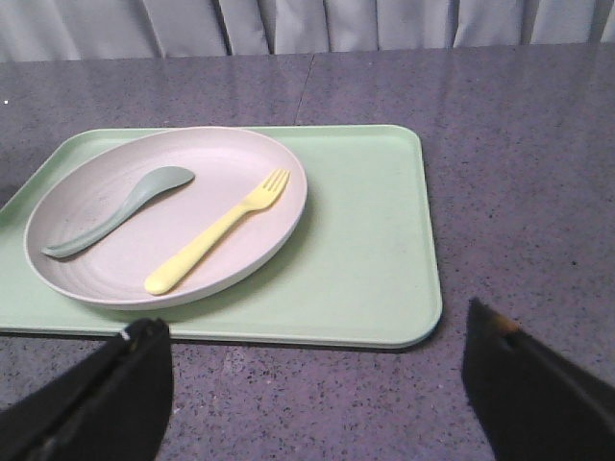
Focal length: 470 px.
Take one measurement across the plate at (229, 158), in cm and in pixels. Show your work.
Real size ≈ 21.6 cm
Edges: (28, 262), (305, 176)
Size in the image = √((305 - 28)² + (262 - 176)²) = 290 px
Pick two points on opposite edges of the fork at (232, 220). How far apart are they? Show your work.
Real size ≈ 15.5 cm
Edges: (149, 291), (289, 173)
Size in the image = √((289 - 149)² + (291 - 173)²) = 183 px
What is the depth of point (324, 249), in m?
0.370
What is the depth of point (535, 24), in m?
0.636
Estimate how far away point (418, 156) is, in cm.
44.4
